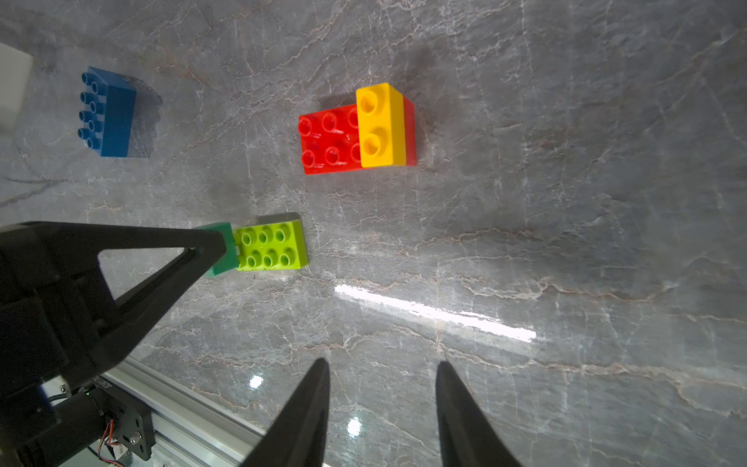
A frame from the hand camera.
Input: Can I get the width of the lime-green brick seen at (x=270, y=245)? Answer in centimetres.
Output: 3.1 cm
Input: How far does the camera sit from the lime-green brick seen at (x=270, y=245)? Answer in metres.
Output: 0.188 m
